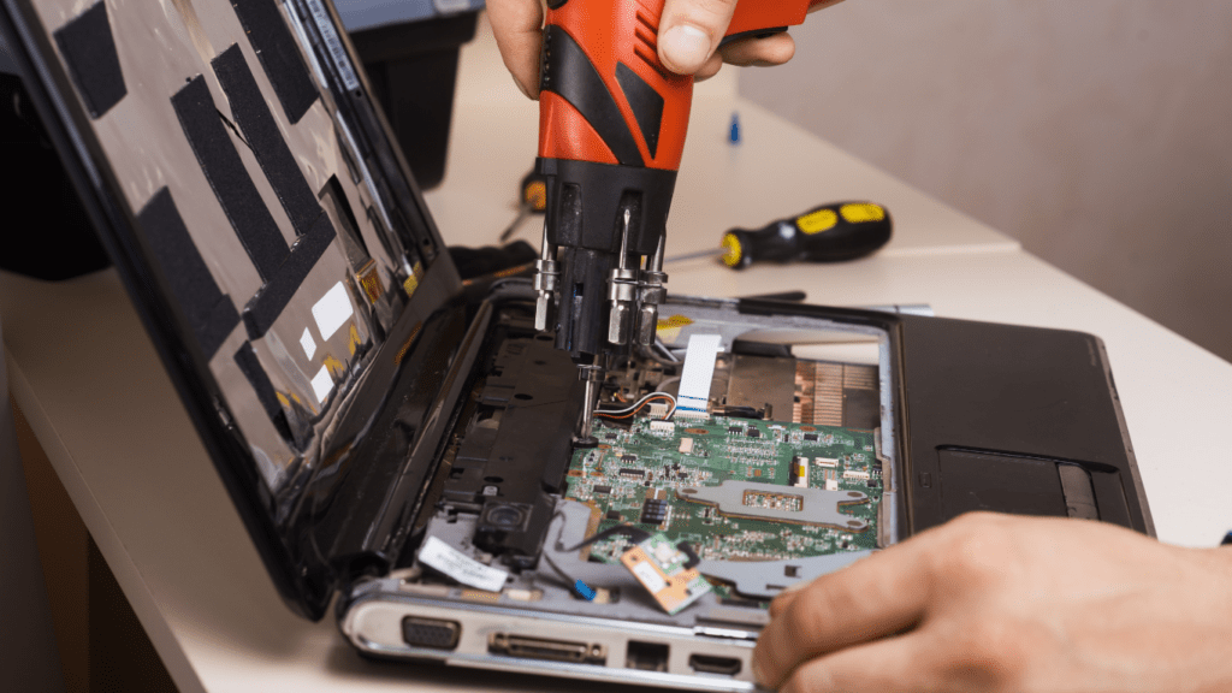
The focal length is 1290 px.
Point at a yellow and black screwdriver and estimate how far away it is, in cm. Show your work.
Position in the image: (807, 237)
Opposite edges: (664, 261), (890, 221)
Span in the image = √((890 - 664)² + (261 - 221)²) = 230 px
Physical span ≈ 11.2 cm
Depth = focal length · physical span / span in the image = 1290 · 11.2 / 230 = 62.8 cm
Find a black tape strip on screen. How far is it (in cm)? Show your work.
Position in the image: (231, 177)
Opposite edges: (187, 86), (274, 270)
Span in the image = √((274 - 187)² + (270 - 86)²) = 204 px
Physical span ≈ 6.3 cm
Depth = focal length · physical span / span in the image = 1290 · 6.3 / 204 = 39.8 cm
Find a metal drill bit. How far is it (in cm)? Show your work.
Position in the image: (621, 291)
Opposite edges: (617, 343), (627, 207)
Span in the image = √((627 - 617)² + (343 - 207)²) = 136 px
Physical span ≈ 4.3 cm
Depth = focal length · physical span / span in the image = 1290 · 4.3 / 136 = 40.8 cm
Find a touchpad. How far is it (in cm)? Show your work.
Position in the image: (1001, 484)
Opposite edges: (941, 478), (1088, 489)
Span in the image = √((1088 - 941)² + (489 - 478)²) = 147 px
Physical span ≈ 4.7 cm
Depth = focal length · physical span / span in the image = 1290 · 4.7 / 147 = 41.2 cm
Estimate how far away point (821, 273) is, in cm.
63.0
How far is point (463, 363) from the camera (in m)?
0.458
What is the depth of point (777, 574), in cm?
37.7
